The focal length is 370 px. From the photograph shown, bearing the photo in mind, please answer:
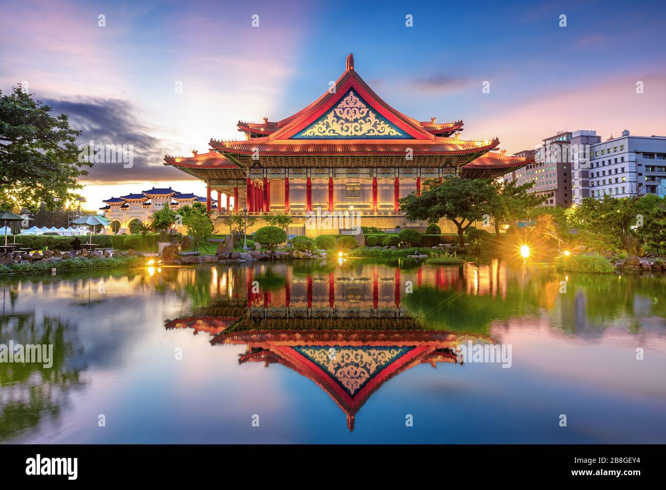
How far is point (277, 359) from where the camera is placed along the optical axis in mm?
5797

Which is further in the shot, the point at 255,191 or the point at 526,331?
the point at 255,191

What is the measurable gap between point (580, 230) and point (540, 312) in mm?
15783

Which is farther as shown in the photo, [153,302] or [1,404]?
[153,302]

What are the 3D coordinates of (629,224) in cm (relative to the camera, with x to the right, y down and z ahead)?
(1688, -115, 2127)

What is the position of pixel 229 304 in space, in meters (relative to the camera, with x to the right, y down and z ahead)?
(-2.79, 1.61, 10.09)

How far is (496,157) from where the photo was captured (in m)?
41.6

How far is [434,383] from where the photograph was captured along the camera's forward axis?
4.91 m

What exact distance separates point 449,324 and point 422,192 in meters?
23.2

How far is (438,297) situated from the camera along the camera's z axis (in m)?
11.0

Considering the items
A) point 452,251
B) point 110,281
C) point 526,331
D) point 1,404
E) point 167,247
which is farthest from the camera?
point 452,251

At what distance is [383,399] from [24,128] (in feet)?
68.1

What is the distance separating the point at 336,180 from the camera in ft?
136

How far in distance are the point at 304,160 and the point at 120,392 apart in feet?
120

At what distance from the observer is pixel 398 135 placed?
39406 millimetres

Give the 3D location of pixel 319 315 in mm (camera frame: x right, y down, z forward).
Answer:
(-316, 1639, 8688)

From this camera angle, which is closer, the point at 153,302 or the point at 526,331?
the point at 526,331

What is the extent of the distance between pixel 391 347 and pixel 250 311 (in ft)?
13.7

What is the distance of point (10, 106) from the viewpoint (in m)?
17.3

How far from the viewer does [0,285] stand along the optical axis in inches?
548

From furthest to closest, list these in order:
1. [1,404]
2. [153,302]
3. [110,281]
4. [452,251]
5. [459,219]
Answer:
[459,219], [452,251], [110,281], [153,302], [1,404]

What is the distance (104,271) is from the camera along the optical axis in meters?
19.2

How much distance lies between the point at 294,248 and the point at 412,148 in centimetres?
1837
